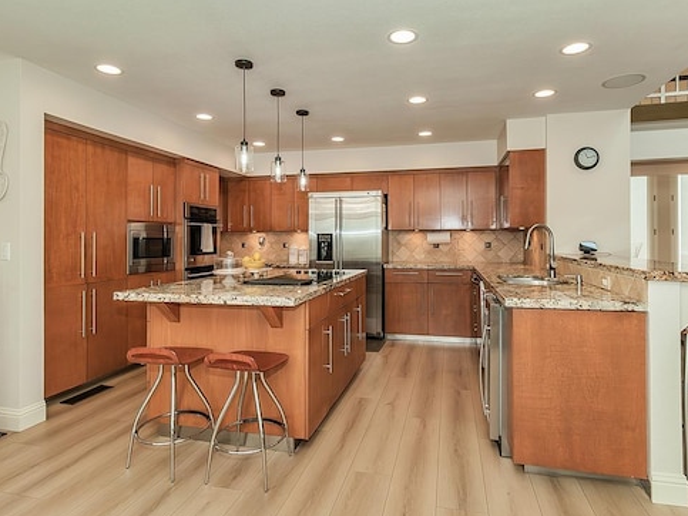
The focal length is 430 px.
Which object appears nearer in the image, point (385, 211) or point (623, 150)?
point (623, 150)

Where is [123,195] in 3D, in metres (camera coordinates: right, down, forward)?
(-2.02, -0.57, 3.98)

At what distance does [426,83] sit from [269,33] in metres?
1.35

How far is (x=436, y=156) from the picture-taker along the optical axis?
5.39 meters

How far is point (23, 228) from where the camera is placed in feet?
9.68

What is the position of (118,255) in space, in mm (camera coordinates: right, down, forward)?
(-2030, -21, 3930)

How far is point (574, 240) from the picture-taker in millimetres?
4142

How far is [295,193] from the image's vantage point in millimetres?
5873

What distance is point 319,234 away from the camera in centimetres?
551

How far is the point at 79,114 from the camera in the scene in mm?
3349

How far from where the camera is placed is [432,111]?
404 cm

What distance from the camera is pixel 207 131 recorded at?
4894mm

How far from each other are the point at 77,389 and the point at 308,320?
8.02 feet

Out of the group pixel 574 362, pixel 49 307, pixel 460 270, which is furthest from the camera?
pixel 460 270

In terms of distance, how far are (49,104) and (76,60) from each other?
443 millimetres

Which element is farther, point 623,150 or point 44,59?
point 623,150

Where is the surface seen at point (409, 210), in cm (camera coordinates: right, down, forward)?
(85, -62, 548)

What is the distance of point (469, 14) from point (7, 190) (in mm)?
3135

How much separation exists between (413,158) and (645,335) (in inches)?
151

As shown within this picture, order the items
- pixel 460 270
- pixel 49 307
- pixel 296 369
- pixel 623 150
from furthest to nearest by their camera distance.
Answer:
pixel 460 270 > pixel 623 150 > pixel 49 307 > pixel 296 369

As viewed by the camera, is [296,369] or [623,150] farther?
[623,150]

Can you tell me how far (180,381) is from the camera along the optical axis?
109 inches

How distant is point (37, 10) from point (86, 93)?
1.21 metres
